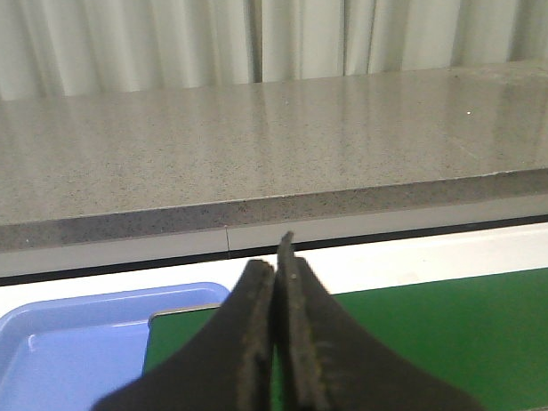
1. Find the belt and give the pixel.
(417, 338)
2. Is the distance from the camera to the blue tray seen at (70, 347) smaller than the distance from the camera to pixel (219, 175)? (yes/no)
yes
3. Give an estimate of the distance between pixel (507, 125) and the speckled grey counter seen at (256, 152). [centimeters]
around 44.2 cm
